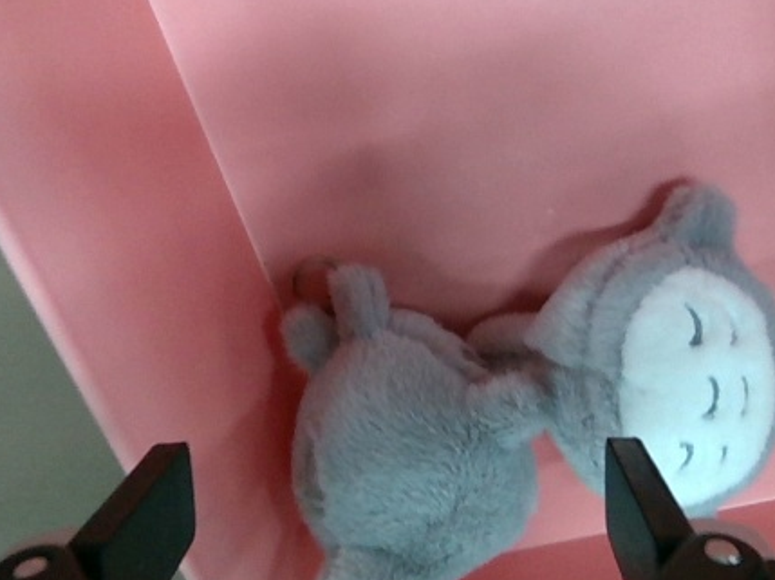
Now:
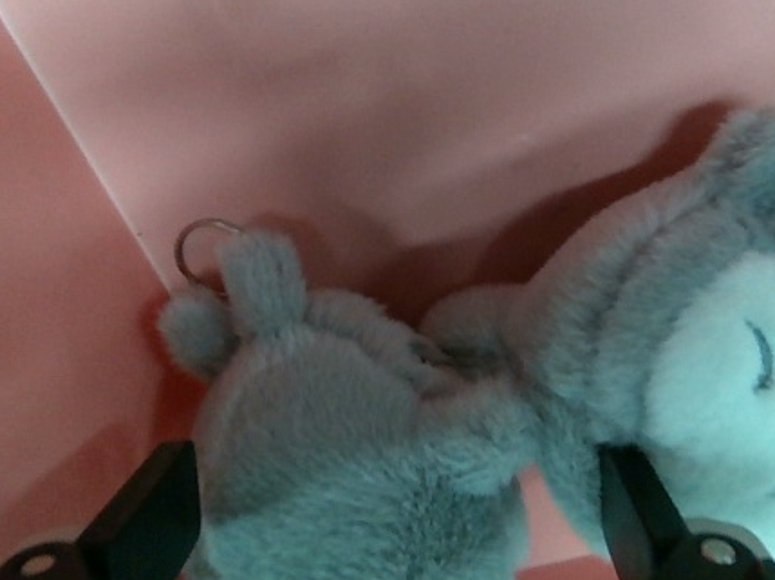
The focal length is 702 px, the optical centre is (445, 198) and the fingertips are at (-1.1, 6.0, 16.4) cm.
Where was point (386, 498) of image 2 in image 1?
[443, 445]
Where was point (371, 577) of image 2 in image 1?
[430, 499]
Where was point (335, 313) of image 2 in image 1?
[408, 324]
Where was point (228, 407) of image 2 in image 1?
[335, 381]
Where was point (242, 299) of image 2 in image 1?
[346, 308]
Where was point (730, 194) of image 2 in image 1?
[674, 235]
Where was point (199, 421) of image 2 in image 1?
[308, 396]
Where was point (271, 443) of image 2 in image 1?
[366, 404]
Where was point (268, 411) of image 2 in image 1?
[364, 383]
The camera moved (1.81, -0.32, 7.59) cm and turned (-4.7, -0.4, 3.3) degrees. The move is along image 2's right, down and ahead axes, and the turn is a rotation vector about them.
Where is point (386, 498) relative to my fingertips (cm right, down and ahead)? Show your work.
Match in image 1: (443, 445)
Lens distortion: small
With the camera's turn undone = (443, 445) rotated by (4.7, 0.4, -3.3) degrees = (460, 382)
Disparity in y = 382 - 498 = -116 px
Pixels from centre = 382 - 198 = 184 px
Depth = (focal length × move down - pixels from centre × move ahead) / disparity = (702 × (-0.32) - 184 × 7.59) / (-116) = (-224.64 - 1396.56) / (-116) = -1621.2 / (-116) = 14.0 cm
Right of the camera = (x - centre x) × depth / focal length = (386 - 445) × 14.0 / 702 = -1.2 cm
Down from the camera = (y - centre y) × depth / focal length = (498 - 198) × 14.0 / 702 = 6.0 cm
Offset = (right, down, depth) - fingertips = (-1.2, 6.0, 14.0) - (-1.1, 6.0, 16.4) = (-0.1, 0.0, -2.4) cm
Between the fingers? yes
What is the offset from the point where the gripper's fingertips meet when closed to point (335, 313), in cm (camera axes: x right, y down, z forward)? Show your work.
Match in image 1: (408, 324)
Lens distortion: small
With the camera's turn undone = (408, 324) rotated by (4.7, 0.4, -3.3) degrees = (419, 267)
Disparity in x = 419 - 335 = 84 px
Pixels from centre = 419 - 445 = -26 px
Depth = (focal length × move right - pixels from centre × move ahead) / disparity = (702 × 1.81 - (-26) × 7.59) / 84 = (1270.62 - (-197.34)) / 84 = 1467.96 / 84 = 17.5 cm
Right of the camera = (x - centre x) × depth / focal length = (335 - 445) × 17.5 / 702 = -2.7 cm
Down from the camera = (y - centre y) × depth / focal length = (313 - 198) × 17.5 / 702 = 2.9 cm
Offset = (right, down, depth) - fingertips = (-2.7, 2.9, 17.5) - (-1.1, 6.0, 16.4) = (-1.6, -3.1, 1.1) cm
Between the fingers? no
